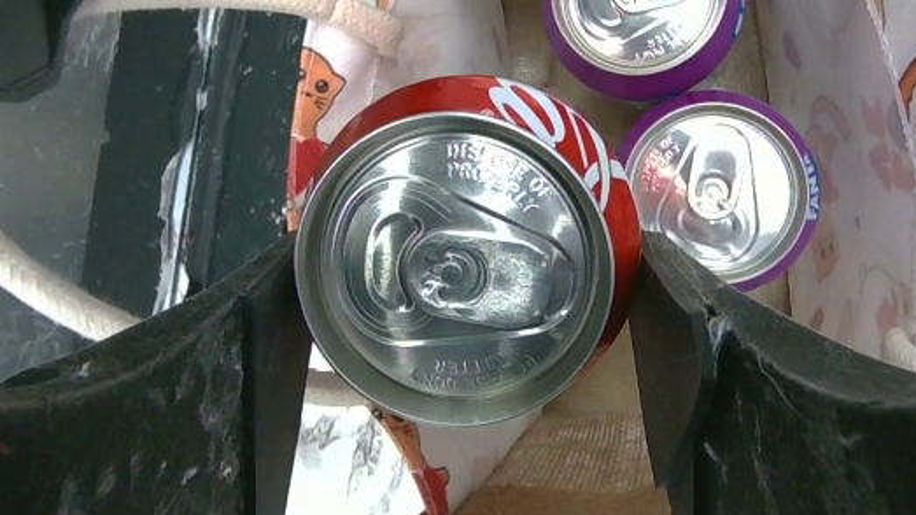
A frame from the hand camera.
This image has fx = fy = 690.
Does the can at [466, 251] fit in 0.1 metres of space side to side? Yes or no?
yes
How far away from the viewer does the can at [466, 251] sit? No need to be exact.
11 centimetres
